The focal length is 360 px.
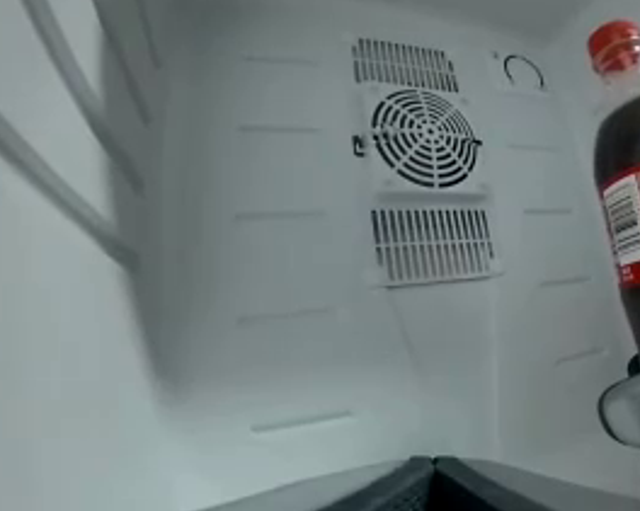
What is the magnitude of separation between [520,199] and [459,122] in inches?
3.01

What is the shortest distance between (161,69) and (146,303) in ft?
0.434

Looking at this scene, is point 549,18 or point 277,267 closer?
point 277,267

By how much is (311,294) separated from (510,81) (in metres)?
0.255

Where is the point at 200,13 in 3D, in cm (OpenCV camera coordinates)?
(-9.4, -17.3, 24.8)

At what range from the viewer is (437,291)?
22.3 centimetres

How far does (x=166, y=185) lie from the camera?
8.37 inches

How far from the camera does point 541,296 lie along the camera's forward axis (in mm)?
231

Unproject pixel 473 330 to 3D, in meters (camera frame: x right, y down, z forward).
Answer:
(0.099, 0.049, 0.219)

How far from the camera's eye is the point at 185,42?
0.782ft

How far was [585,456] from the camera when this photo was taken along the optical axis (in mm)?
205

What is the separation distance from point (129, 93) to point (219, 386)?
0.490 ft

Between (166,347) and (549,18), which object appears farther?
(549,18)

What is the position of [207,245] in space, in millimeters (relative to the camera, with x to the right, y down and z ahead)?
(-63, -6, 211)

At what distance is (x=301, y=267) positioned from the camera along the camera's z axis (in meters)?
0.215

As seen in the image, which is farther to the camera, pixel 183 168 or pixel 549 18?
pixel 549 18

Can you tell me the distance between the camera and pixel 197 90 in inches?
9.25

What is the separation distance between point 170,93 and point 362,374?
0.677ft

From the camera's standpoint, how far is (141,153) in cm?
18.3

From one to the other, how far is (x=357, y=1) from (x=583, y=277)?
29.2cm

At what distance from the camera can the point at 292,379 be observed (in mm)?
199
